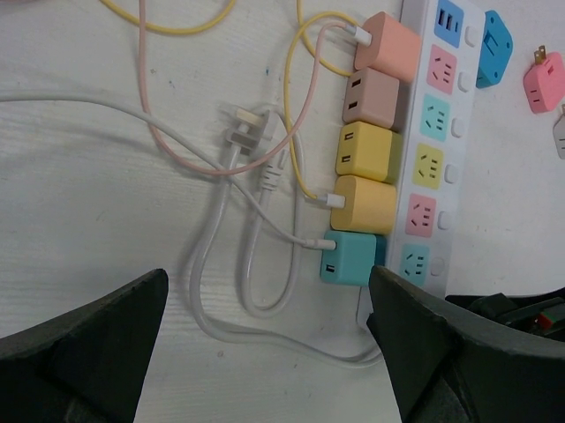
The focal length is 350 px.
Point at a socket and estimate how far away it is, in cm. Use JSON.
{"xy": [428, 163], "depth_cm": 28.6}
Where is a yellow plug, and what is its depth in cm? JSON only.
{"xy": [369, 211], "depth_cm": 25.9}
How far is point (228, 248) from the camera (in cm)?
23.6
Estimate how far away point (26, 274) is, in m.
0.180
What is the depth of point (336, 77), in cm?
27.2
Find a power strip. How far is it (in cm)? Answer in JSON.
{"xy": [450, 26], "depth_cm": 28.9}
